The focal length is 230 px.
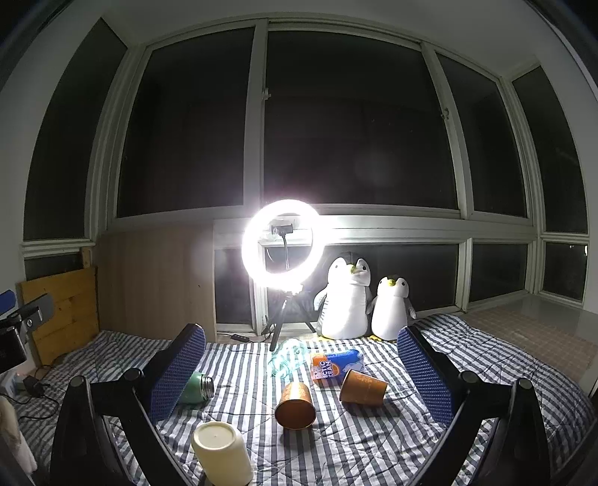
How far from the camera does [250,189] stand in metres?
0.757

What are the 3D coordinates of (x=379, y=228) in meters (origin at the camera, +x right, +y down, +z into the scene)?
(0.286, -0.107, 0.789)

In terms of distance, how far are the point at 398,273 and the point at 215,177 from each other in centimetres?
79.2

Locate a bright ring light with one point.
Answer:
(281, 242)

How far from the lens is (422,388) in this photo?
0.255 ft

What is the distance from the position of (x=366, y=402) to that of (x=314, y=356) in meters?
0.169

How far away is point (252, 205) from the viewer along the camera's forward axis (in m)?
0.761

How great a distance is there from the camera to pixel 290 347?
552 mm

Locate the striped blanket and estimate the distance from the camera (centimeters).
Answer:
(374, 449), 26.8 centimeters

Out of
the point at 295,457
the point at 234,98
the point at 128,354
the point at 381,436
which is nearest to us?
the point at 295,457

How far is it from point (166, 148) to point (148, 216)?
11.23 inches

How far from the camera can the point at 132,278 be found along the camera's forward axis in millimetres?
687

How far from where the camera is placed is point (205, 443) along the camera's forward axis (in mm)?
205

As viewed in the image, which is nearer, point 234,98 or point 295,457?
point 295,457

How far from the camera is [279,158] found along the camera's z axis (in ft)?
2.582

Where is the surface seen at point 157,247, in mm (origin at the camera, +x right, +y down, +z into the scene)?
(-501, -39, 706)

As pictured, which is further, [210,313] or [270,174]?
[270,174]

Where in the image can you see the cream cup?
(221, 454)

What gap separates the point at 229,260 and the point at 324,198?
16.31 inches

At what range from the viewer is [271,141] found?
77.7 centimetres
